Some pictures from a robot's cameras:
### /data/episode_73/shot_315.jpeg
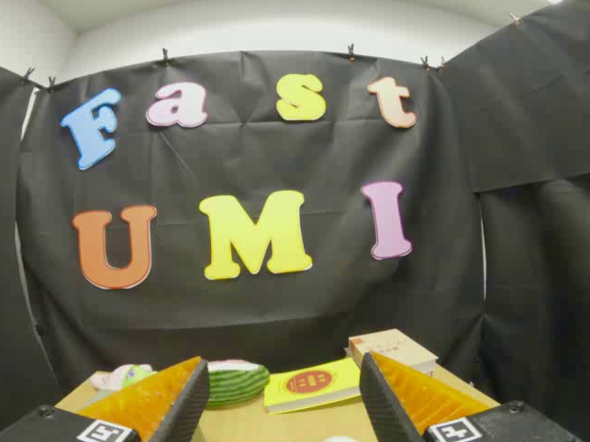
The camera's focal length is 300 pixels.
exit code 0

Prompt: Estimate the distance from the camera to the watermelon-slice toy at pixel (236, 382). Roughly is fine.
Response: 662mm

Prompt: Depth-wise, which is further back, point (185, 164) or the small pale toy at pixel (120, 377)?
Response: Point (185, 164)

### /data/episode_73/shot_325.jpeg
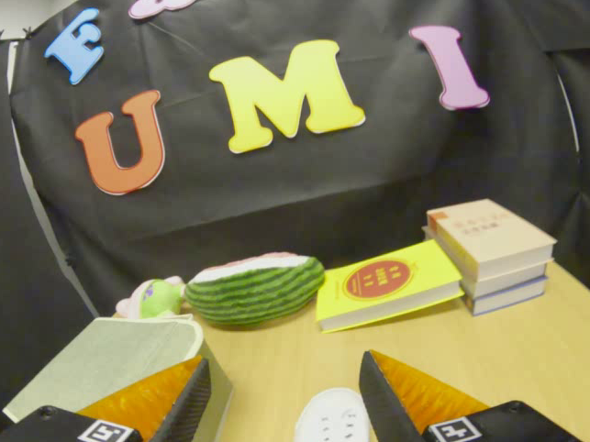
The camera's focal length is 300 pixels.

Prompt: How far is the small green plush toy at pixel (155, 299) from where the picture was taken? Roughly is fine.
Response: 611mm

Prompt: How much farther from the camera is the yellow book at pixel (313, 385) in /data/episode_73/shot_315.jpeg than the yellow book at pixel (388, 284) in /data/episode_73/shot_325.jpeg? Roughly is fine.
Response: 142mm

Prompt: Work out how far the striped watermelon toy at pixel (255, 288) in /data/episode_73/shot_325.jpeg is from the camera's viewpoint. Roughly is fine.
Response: 558mm

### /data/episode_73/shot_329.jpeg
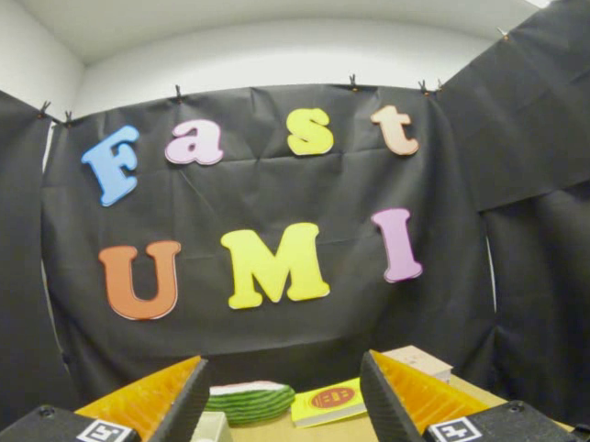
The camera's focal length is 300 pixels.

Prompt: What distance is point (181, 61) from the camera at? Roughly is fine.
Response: 1732mm

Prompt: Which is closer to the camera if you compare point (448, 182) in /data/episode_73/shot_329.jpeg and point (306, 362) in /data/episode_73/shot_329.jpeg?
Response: Point (306, 362) in /data/episode_73/shot_329.jpeg

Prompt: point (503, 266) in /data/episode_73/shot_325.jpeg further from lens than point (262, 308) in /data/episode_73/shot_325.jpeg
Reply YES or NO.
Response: NO

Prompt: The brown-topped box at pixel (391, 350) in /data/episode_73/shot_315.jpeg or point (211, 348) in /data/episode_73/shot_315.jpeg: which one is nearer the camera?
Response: The brown-topped box at pixel (391, 350) in /data/episode_73/shot_315.jpeg

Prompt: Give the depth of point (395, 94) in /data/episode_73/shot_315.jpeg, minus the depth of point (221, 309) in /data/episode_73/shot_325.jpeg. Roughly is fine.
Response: 679mm

